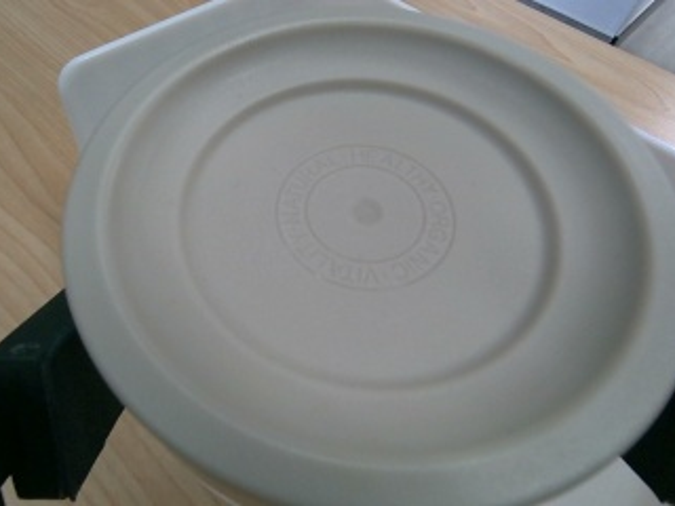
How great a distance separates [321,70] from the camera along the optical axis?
0.086 metres

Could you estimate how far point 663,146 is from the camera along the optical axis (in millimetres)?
154

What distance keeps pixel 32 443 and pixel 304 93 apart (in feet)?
0.240

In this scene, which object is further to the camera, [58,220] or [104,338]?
[58,220]

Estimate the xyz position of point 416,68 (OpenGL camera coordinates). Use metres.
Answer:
(0.015, 0.035, -0.088)

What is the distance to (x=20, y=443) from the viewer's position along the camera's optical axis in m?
0.064

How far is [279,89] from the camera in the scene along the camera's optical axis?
0.084 metres

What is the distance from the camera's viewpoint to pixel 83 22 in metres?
0.306

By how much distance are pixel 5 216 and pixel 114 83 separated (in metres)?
0.110

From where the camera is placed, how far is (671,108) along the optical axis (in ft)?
1.112

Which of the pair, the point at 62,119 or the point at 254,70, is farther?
the point at 62,119

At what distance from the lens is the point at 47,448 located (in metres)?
0.065

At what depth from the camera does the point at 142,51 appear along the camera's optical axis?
6.07 inches

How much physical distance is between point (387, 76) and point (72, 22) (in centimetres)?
31.9

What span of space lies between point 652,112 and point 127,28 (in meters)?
0.370

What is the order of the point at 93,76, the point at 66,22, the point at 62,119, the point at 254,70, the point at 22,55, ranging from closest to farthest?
the point at 254,70 → the point at 93,76 → the point at 62,119 → the point at 22,55 → the point at 66,22

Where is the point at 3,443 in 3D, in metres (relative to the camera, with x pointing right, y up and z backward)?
(-0.050, -0.028, -0.064)
